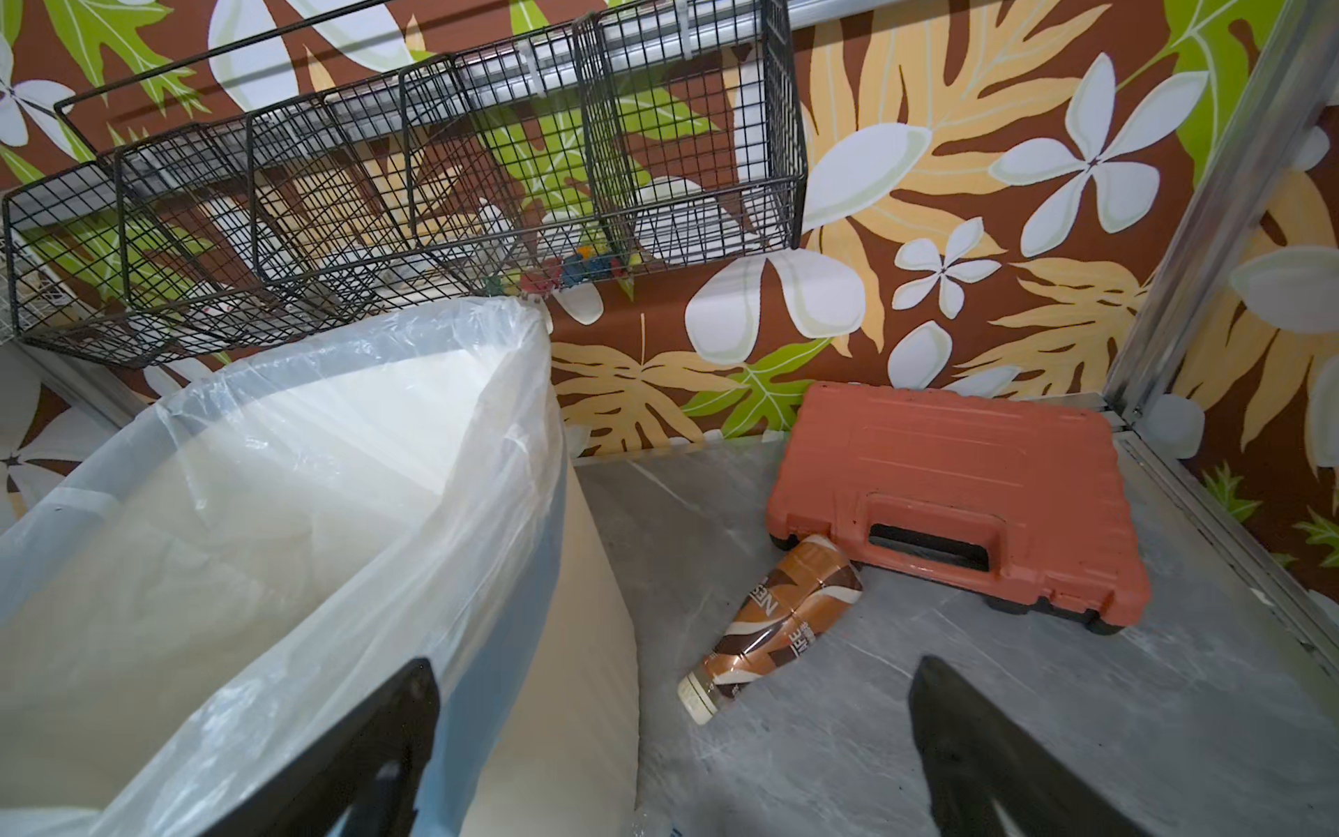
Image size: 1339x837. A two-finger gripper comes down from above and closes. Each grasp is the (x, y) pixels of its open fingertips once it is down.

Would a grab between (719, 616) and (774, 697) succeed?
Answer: Yes

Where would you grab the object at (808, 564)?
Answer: [[739, 599], [799, 674]]

